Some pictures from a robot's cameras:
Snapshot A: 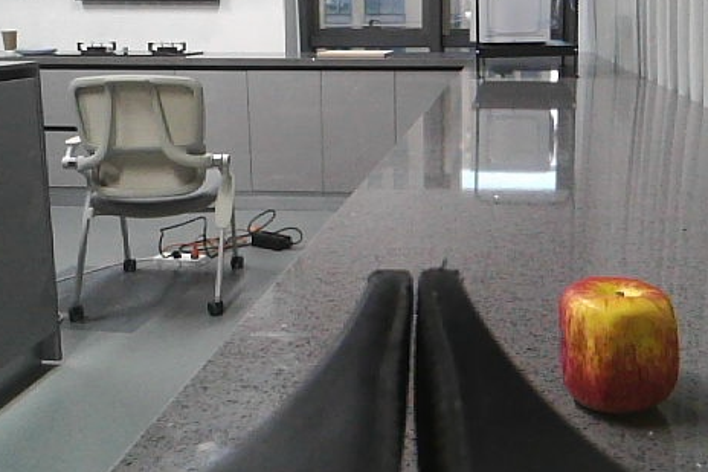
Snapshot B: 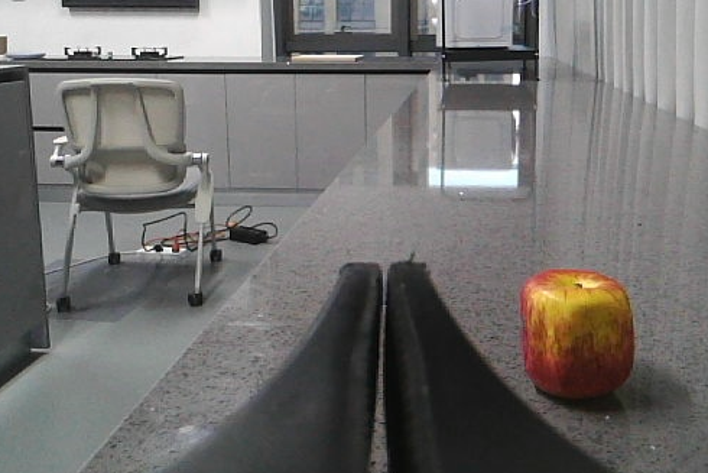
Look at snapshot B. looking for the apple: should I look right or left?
right
